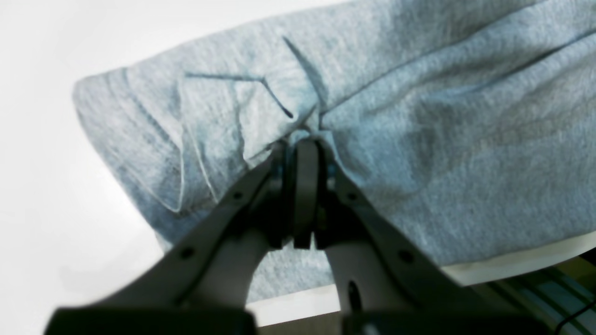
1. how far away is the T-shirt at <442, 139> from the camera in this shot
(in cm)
Somewhere near 14.7cm.
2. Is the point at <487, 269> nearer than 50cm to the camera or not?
yep
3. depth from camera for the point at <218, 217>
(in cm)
7.7cm from the camera.
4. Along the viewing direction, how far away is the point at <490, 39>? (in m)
Its depth is about 0.134m.
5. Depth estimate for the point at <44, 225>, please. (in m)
The point at <44, 225> sits about 0.161m away.
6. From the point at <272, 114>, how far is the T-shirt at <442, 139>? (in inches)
Estimated: 3.9in.
